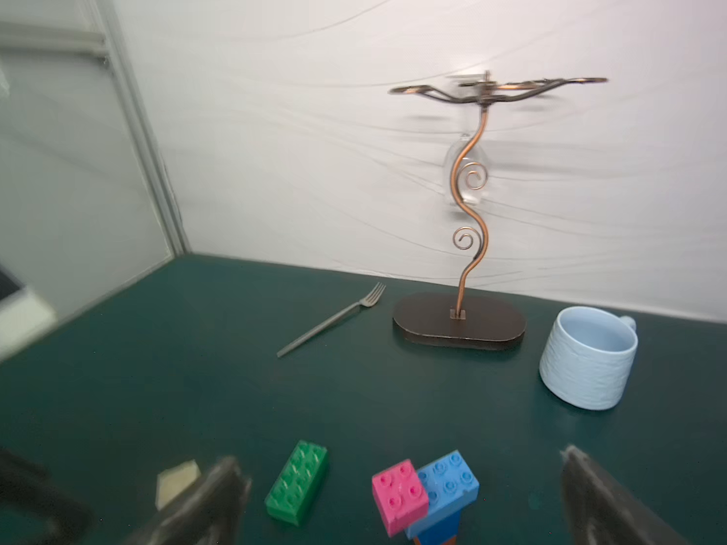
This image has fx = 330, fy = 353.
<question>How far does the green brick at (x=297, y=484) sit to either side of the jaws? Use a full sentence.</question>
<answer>The off-center distance of the green brick at (x=297, y=484) from the gripper centerline is 9.5 centimetres left.</answer>
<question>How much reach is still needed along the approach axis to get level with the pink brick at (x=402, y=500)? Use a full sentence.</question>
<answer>The remaining forward travel before the fingers are even with the pink brick at (x=402, y=500) is 8.3 centimetres.</answer>
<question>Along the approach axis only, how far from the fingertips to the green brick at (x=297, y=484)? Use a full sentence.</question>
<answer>The fingertips would draw level with the green brick at (x=297, y=484) after a forward move of 14.2 centimetres.</answer>
